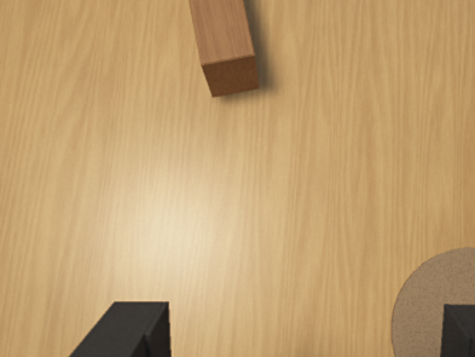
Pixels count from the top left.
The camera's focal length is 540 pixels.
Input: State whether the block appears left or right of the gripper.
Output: Left
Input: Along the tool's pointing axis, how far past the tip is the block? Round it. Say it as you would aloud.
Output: Sixteen centimetres
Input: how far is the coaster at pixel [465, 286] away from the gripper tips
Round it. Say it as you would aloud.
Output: Eighteen centimetres
